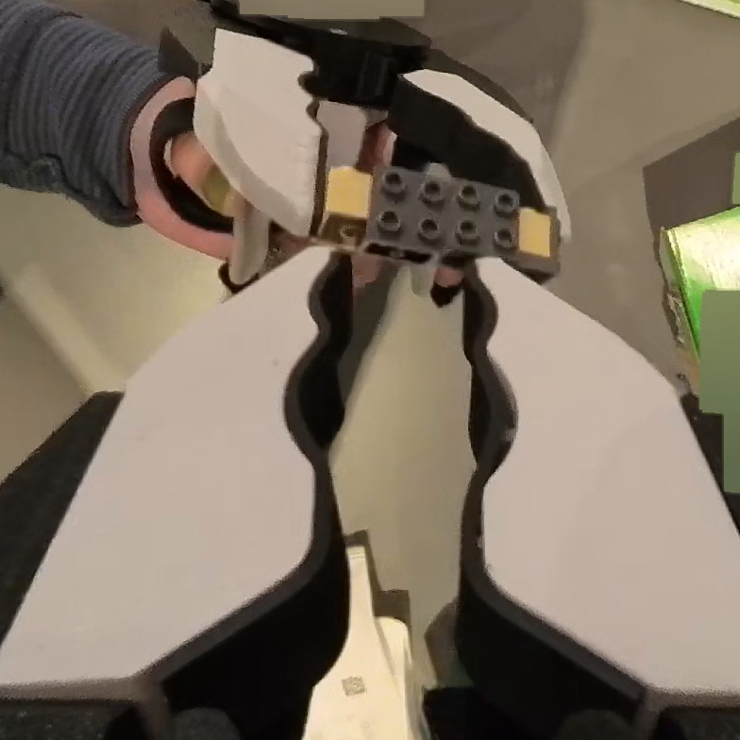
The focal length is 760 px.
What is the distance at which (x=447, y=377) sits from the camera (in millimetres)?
378

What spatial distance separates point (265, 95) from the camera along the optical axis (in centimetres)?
16.8

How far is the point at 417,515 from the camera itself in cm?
40.7

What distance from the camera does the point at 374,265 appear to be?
0.863 ft

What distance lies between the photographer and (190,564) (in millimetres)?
75

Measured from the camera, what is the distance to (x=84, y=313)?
0.362 m

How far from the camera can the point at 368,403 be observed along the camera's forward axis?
38.3 cm
